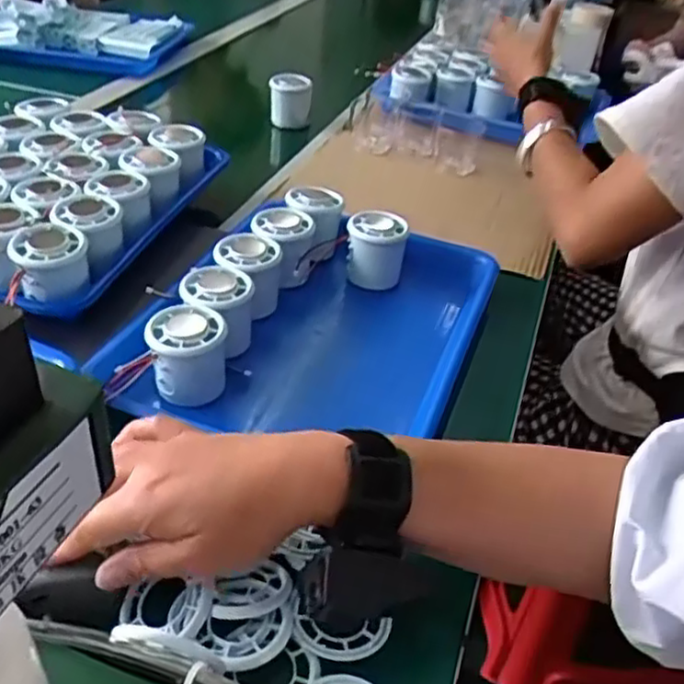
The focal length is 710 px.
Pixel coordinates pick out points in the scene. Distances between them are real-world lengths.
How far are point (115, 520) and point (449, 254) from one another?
0.461 metres

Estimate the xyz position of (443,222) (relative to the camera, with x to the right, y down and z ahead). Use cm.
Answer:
(15.1, -17.9, 105.2)

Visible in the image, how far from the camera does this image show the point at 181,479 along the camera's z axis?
34.8 cm

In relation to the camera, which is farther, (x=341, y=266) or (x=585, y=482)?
(x=341, y=266)

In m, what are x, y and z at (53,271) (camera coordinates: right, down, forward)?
(-0.220, -0.054, 0.539)

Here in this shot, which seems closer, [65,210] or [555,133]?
[65,210]

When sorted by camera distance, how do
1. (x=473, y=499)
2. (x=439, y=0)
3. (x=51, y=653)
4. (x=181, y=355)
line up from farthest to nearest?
1. (x=439, y=0)
2. (x=181, y=355)
3. (x=473, y=499)
4. (x=51, y=653)

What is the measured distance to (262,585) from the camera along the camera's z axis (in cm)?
39.8

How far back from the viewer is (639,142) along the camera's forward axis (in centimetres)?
62.1

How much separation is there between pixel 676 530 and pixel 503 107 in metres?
0.779

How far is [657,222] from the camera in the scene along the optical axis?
25.28 inches

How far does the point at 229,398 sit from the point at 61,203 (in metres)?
0.226

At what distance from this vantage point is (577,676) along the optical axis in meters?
1.073

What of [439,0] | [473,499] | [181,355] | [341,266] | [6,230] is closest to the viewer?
[473,499]

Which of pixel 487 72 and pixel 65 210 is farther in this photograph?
pixel 487 72

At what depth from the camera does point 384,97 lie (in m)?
1.006

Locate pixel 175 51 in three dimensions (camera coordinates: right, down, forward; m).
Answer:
(-0.255, -0.445, 1.079)

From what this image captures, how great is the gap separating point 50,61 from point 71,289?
69.2 cm

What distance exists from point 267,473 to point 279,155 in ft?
2.392

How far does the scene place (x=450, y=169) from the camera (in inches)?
37.80

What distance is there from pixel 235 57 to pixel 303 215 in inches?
49.73

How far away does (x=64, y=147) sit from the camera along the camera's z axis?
27.15 inches

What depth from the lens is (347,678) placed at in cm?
36.2
